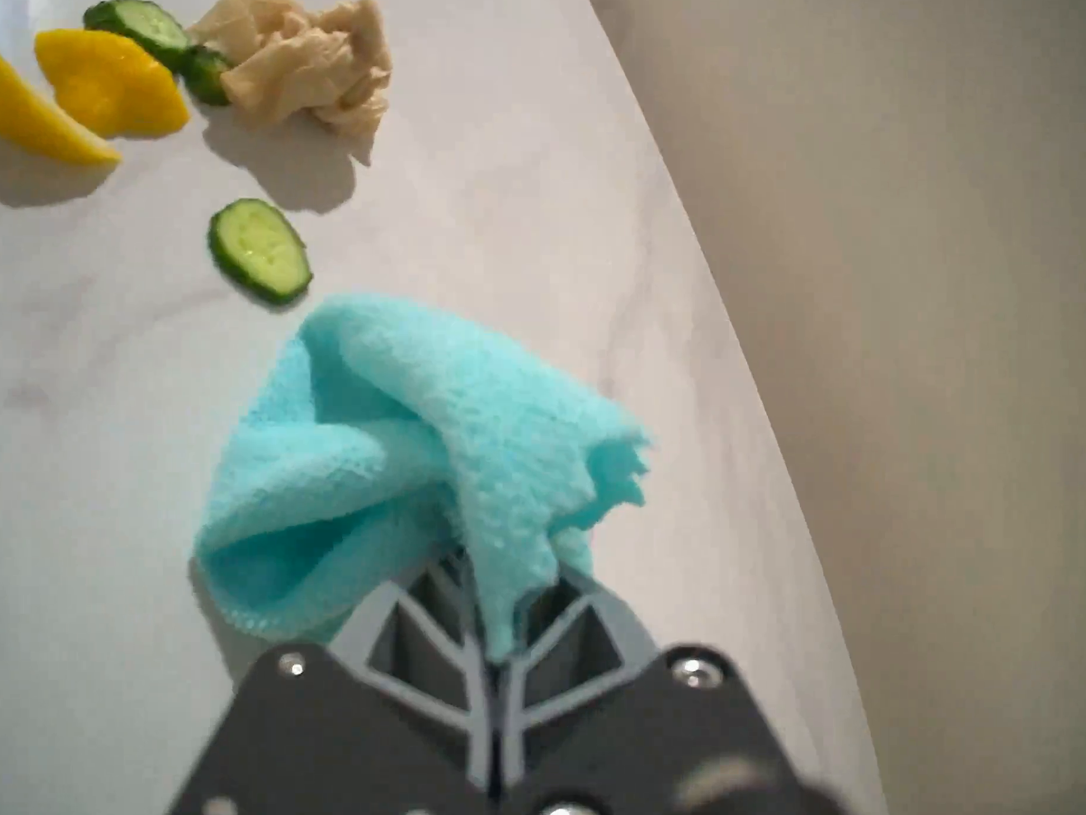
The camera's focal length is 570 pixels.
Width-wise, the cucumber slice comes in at 31mm.
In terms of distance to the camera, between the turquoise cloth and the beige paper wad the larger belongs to the beige paper wad.
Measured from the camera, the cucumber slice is 153mm away.
